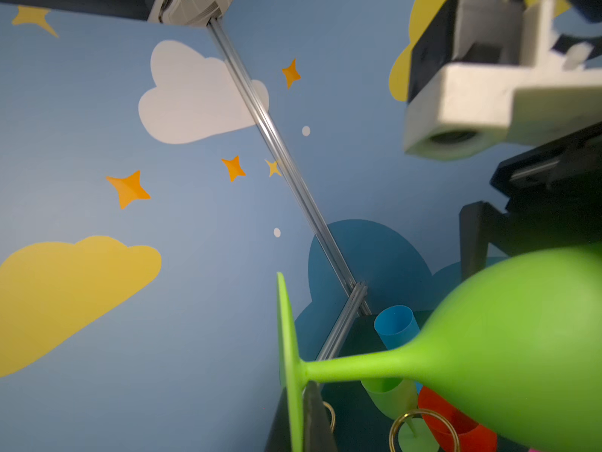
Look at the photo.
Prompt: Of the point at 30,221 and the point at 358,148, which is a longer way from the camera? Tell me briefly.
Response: Looks like the point at 358,148.

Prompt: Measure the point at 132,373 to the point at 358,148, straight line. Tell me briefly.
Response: That's roughly 66.3 cm.

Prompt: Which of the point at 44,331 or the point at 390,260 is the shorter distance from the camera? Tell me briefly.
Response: That's the point at 44,331.

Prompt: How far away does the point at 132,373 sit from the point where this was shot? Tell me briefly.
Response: Maybe 38.8 cm.

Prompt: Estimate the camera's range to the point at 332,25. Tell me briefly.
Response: It's 61.2 cm away.

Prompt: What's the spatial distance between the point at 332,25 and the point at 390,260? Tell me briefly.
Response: Roughly 58.5 cm in a straight line.

